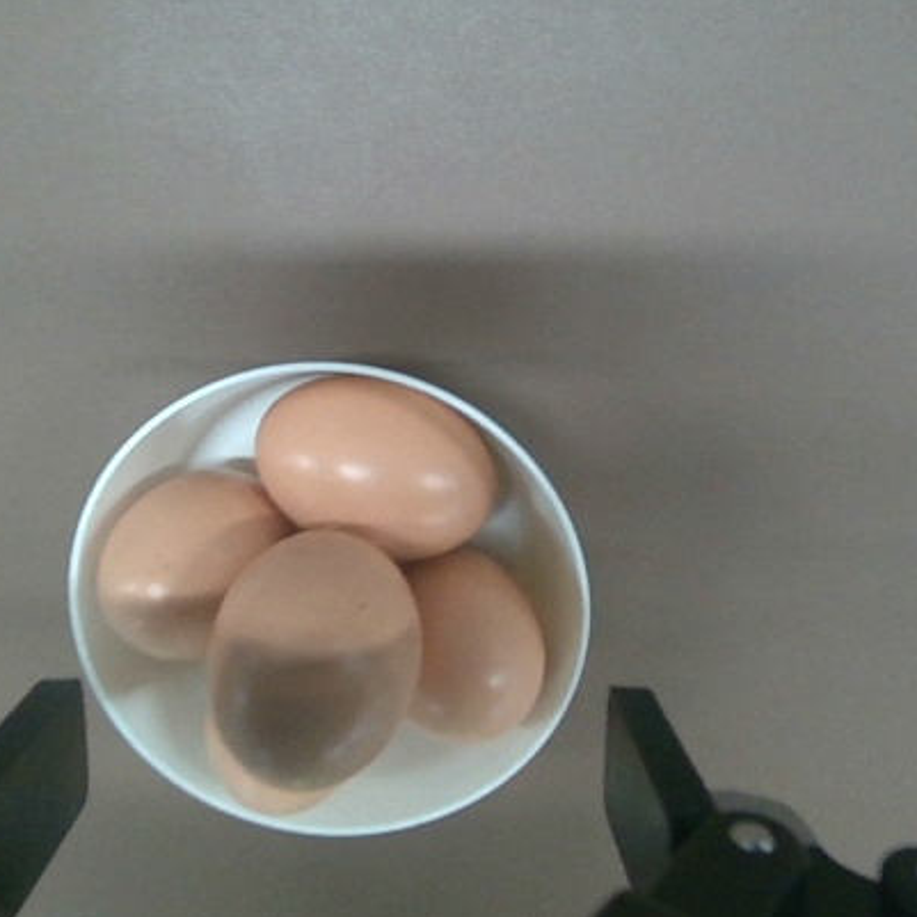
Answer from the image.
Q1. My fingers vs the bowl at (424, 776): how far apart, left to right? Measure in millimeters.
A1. Right by 14 millimeters

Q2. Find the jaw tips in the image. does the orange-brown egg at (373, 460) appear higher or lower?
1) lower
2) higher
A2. 2

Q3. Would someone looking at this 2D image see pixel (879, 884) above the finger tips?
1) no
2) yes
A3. 1

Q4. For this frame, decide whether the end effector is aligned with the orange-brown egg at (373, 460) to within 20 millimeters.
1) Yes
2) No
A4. 2

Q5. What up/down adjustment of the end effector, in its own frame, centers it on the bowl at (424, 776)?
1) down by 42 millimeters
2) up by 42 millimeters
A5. 1

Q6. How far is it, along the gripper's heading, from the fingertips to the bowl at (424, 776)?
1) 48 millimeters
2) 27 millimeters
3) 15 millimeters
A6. 1

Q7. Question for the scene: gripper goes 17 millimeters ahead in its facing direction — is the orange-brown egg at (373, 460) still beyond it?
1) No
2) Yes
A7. 2

